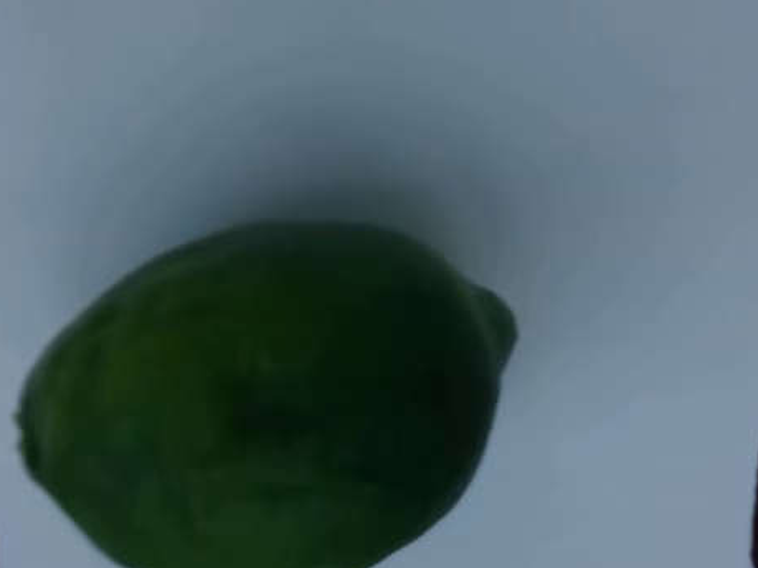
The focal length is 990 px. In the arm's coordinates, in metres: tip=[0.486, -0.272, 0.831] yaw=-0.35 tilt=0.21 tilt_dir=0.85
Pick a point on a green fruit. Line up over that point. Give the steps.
Green fruit: at (265, 402)
Spot straight below the gripper: (342, 360)
Offset right in the image ≈ -0.013 m
Offset up in the image ≈ -0.006 m
Image right, in the arm's axes = (cos(yaw), sin(yaw)) = (cos(-0.35), sin(-0.35)) = (0.939, -0.343)
Image up, in the arm's axes = (-sin(yaw), cos(yaw)) = (0.343, 0.939)
Move = offset right × image right + offset up × image up = -0.013 × (0.939, -0.343) + (-0.006) × (0.343, 0.939) = (-0.014, -0.001) m
New position = tip + move = (0.486, -0.272) + (-0.014, -0.001) = (0.472, -0.273) m
Length of the move = √((-0.014)² + (-0.001)²) = 0.014 m
Lined up before the move (within 0.02 m)? 0.014 < 0.02, so yes
